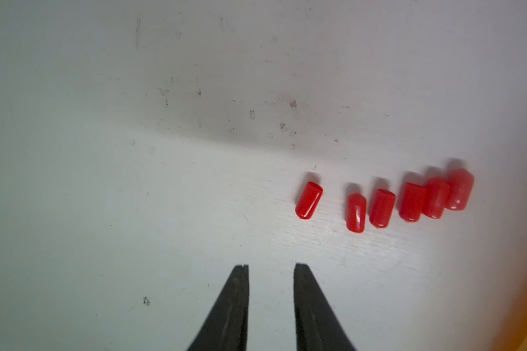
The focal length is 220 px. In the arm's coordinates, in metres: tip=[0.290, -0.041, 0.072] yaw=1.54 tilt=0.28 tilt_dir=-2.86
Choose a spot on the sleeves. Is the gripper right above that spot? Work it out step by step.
Sleeves: at (382, 207)
Where the gripper would land: (281, 206)
Gap right in the image ~ 0.065 m
Gap up in the image ~ 0.006 m
Image right, in the arm's axes = (cos(yaw), sin(yaw)) = (cos(1.54), sin(1.54)) = (0.031, 1.000)
Image up, in the arm's axes = (-sin(yaw), cos(yaw)) = (-1.000, 0.031)
Move = gap right * image right + gap up * image up = 0.065 * (0.031, 1.000) + 0.006 * (-1.000, 0.031) = (-0.004, 0.065) m
Goal = tip + move = (0.290, -0.041) + (-0.004, 0.065) = (0.286, 0.024) m
Distance to move = sqrt((-0.004)**2 + 0.065**2) = 0.065 m
Lined up (within 0.02 m)? 0.065 >= 0.02, so no
